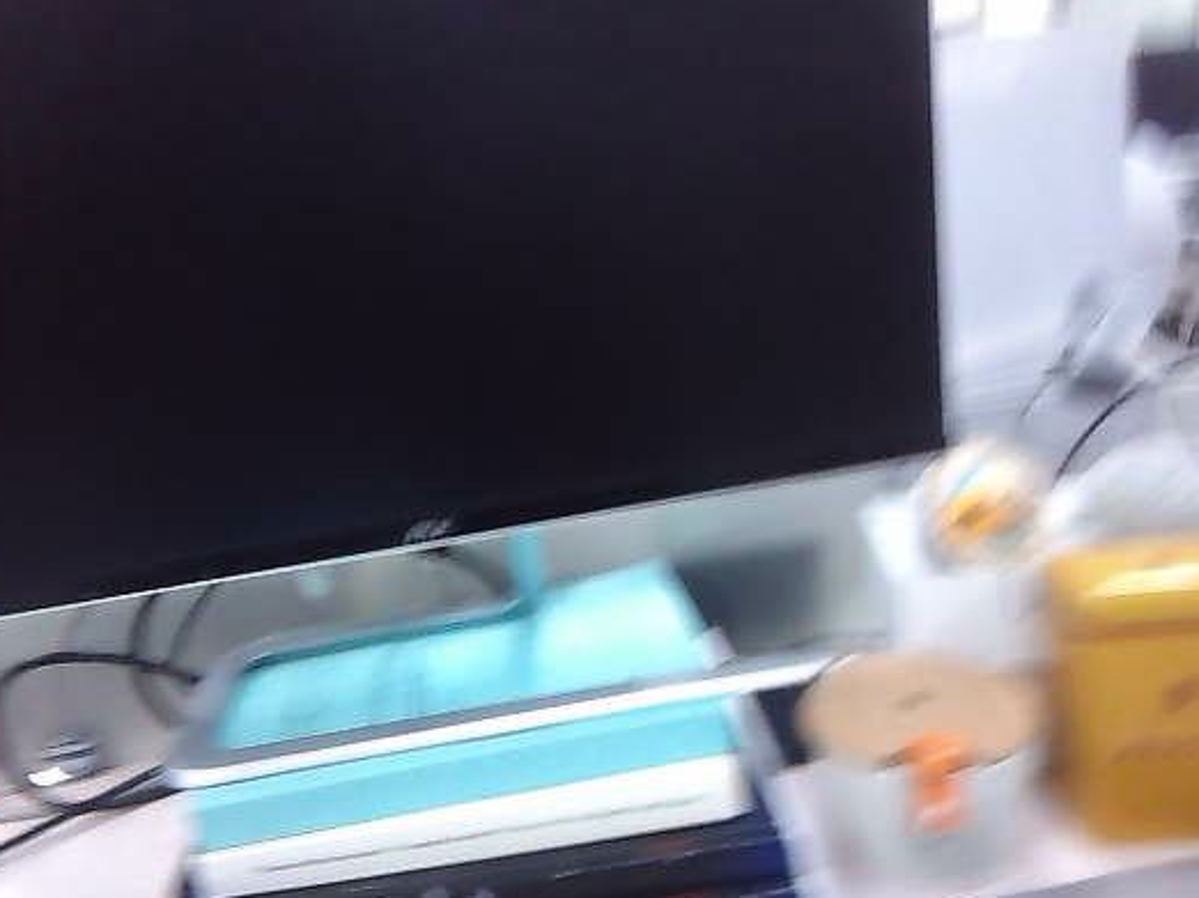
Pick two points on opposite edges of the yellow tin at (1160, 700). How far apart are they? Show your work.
Physical size: about 14.2 cm
Edges: (1152, 535), (1167, 840)
Apparent size = sqrt((1167 - 1152)^2 + (840 - 535)^2) = 305 px
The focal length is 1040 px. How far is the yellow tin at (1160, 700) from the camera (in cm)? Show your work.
Depth = focal length * physical size / apparent size = 1040 * 14.2 / 305 = 48.4 cm
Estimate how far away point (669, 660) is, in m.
0.534
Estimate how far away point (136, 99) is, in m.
0.438
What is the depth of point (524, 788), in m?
0.485
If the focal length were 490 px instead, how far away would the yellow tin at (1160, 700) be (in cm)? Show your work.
Depth = focal length * physical size / apparent size = 490 * 14.2 / 305 = 22.8 cm
